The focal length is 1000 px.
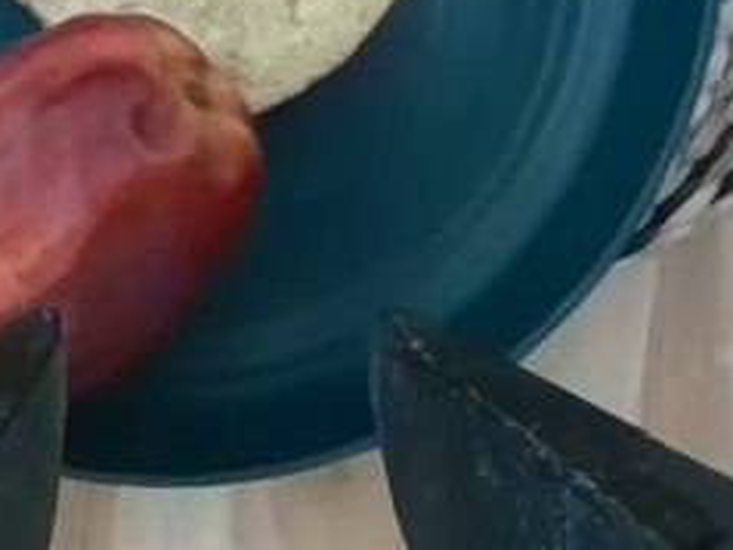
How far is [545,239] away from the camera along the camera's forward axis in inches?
7.63

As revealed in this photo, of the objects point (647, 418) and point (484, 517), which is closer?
point (484, 517)

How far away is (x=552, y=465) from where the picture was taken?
0.08 metres

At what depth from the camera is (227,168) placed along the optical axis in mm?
157

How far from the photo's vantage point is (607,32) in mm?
194

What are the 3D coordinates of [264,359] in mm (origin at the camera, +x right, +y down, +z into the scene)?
(-21, 17, 202)

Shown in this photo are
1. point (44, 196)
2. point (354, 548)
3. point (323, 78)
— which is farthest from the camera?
point (354, 548)

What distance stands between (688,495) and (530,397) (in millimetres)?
18

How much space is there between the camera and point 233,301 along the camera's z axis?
0.20 metres

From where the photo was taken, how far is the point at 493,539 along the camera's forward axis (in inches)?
3.34

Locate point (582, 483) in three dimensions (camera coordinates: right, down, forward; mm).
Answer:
(14, 14, 74)

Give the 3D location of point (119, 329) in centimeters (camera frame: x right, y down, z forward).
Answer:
(-4.0, 0.9, 15.8)

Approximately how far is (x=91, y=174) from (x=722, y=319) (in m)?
0.15

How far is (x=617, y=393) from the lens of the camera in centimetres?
23.5

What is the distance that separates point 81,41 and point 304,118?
59mm

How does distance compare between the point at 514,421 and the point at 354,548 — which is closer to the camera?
the point at 514,421

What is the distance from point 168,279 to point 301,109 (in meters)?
0.06

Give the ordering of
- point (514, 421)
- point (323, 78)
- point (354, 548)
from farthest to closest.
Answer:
point (354, 548), point (323, 78), point (514, 421)

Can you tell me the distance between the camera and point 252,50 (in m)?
0.18

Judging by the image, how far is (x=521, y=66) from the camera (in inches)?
7.76

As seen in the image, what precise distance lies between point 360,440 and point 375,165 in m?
0.05

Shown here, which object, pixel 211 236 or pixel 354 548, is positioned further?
pixel 354 548
